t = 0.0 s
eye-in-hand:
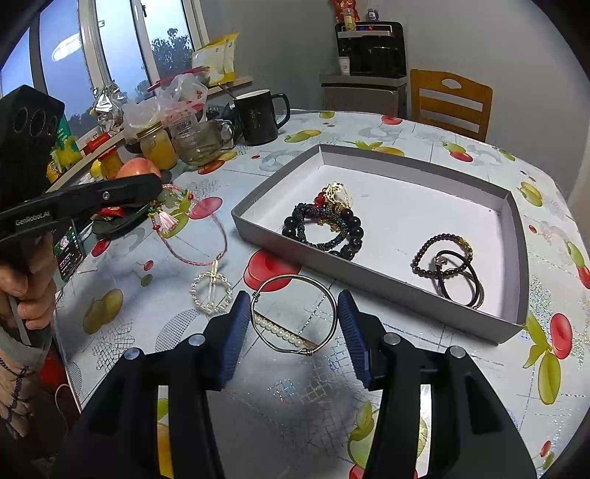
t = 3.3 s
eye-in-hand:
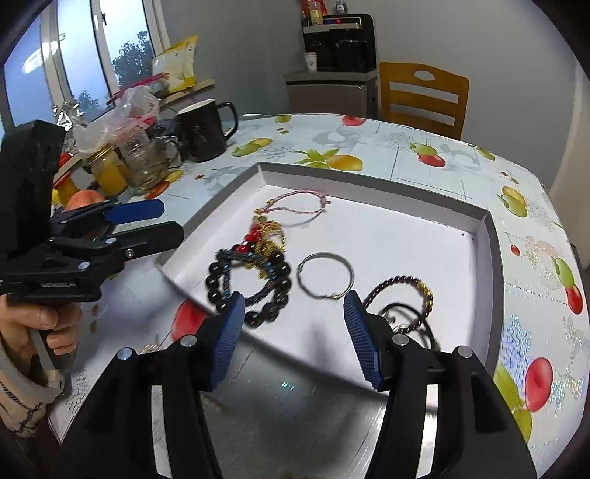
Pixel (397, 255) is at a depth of 7.8 inches.
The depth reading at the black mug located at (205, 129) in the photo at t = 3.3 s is 14.6 inches.
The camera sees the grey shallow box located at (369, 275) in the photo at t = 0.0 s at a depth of 6.2 inches.
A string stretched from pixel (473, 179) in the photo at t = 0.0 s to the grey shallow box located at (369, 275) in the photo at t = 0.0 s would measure 8.1 inches.
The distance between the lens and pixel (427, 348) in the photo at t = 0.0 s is 5.3 inches.
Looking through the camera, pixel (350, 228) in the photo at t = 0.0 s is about 8.9 inches away.
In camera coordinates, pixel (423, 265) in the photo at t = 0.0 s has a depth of 7.3 inches.
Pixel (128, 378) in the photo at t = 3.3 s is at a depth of 2.0 inches.
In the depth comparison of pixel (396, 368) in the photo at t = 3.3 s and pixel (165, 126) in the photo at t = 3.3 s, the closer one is pixel (396, 368) in the photo at t = 3.3 s.
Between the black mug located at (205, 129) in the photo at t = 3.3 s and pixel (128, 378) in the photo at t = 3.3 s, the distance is 16.8 inches.
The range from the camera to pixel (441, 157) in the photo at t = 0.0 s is 12.8 inches.
